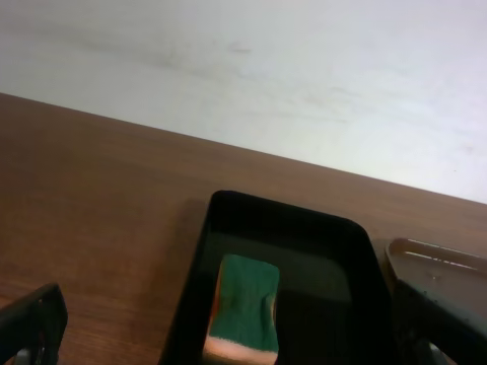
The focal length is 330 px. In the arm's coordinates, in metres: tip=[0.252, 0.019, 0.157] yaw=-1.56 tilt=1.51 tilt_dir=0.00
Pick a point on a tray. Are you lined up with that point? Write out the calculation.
Tray: at (334, 302)
Going straight down, the gripper lands: below the image
Error right in the image ≈ 0.145 m
Error up in the image ≈ 0.165 m
Image right, in the arm's axes = (cos(yaw), sin(yaw)) = (cos(-1.56), sin(-1.56)) = (0.011, -1.000)
Image up, in the arm's axes = (-sin(yaw), cos(yaw)) = (1.000, 0.011)
Move = error right × image right + error up × image up = 0.145 × (0.011, -1.000) + 0.165 × (1.000, 0.011) = (0.167, -0.143) m
New position = tip + move = (0.252, 0.019) + (0.167, -0.143) = (0.419, -0.124) m
Distance to move = √(0.167² + (-0.143)²) = 0.220 m
Lined up (within 0.02 m)? 0.220 ≥ 0.02, so no
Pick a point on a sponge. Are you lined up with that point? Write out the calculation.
Sponge: at (241, 343)
Going straight down, the gripper lands: below the image
Error right in the image ≈ 0.040 m
Error up in the image ≈ 0.086 m
Image right, in the arm's axes = (cos(yaw), sin(yaw)) = (cos(-1.56), sin(-1.56)) = (0.011, -1.000)
Image up, in the arm's axes = (-sin(yaw), cos(yaw)) = (1.000, 0.011)
Move = error right × image right + error up × image up = 0.040 × (0.011, -1.000) + 0.086 × (1.000, 0.011) = (0.086, -0.039) m
New position = tip + move = (0.252, 0.019) + (0.086, -0.039) = (0.338, -0.020) m
Distance to move = √(0.086² + (-0.039)²) = 0.094 m
Lined up (within 0.02 m)? 0.094 ≥ 0.02, so no
